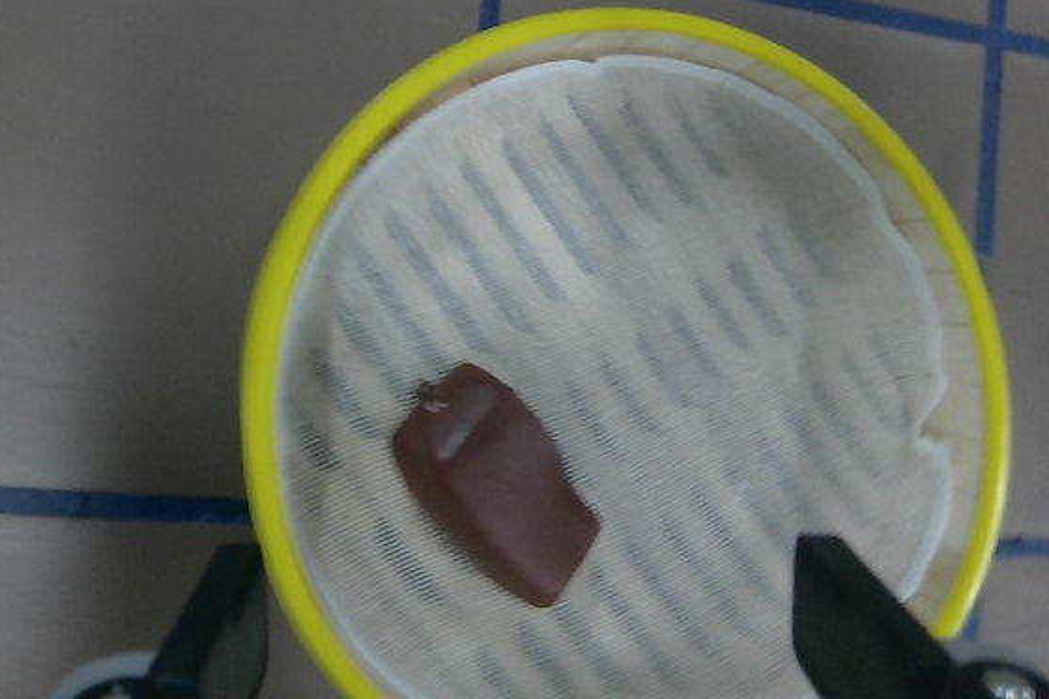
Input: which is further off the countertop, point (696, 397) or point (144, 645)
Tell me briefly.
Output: It's point (696, 397).
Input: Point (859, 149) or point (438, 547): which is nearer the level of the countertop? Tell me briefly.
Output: It's point (438, 547).
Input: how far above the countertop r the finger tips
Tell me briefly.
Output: I'd estimate 18.5 cm.
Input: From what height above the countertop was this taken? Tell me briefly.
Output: The camera is at 34.2 cm.
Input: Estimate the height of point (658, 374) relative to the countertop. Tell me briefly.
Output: Its height is 8.4 cm.
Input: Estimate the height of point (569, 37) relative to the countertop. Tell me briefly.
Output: It's 11.1 cm up.
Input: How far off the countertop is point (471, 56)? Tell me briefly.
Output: It's 10.5 cm up.
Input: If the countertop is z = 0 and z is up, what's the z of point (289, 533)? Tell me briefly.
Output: Its height is 10.2 cm.
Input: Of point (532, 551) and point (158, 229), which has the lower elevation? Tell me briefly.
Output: It's point (158, 229).
